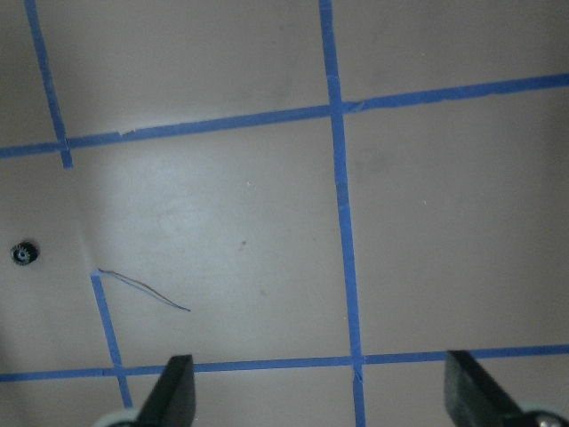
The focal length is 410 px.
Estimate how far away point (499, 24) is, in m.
0.315
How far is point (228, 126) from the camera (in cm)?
35.6
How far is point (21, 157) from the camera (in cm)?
38.1
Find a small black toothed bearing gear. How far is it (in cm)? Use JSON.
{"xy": [24, 253], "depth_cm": 40.1}
